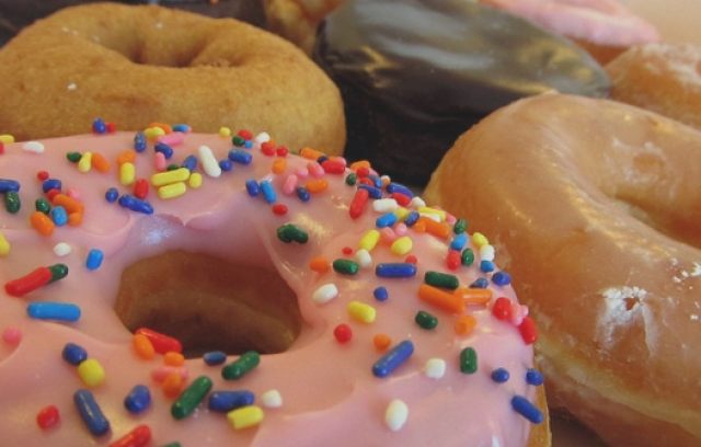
Given the donut hole @ x=208, y=302 and the surface at x=615, y=185, the farther one from the lens is the surface at x=615, y=185.
From the lens, the blue sprinkle @ x=54, y=311 is about 17.8 centimetres away.
Depth comparison of the orange sprinkle @ x=441, y=299 and the surface at x=206, y=309: the farther is the surface at x=206, y=309.
